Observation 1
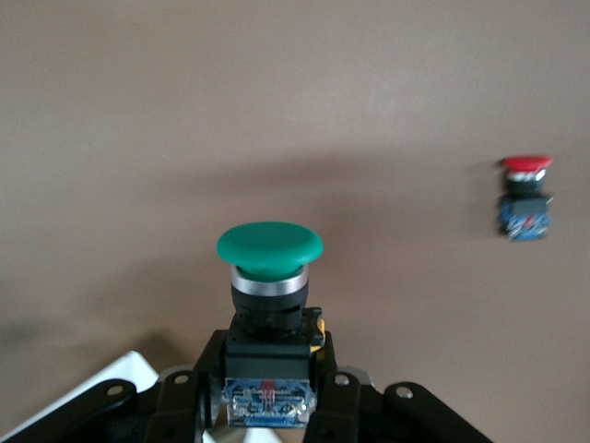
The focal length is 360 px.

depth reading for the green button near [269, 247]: 123 mm
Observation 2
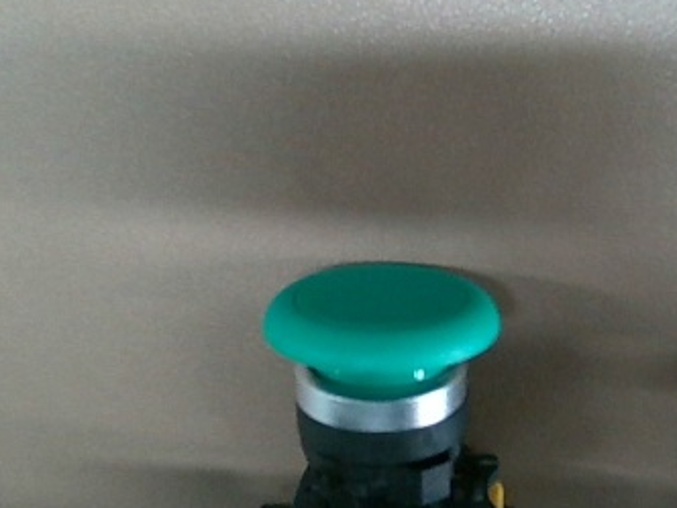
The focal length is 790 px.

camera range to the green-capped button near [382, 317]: 125 mm
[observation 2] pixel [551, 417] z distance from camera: 147 mm
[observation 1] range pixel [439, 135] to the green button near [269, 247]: 290 mm
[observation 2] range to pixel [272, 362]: 157 mm
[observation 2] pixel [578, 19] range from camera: 129 mm
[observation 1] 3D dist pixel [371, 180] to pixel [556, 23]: 213 mm
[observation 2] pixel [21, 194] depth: 160 mm
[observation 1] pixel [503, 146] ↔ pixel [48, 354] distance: 601 mm
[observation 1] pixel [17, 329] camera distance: 463 mm
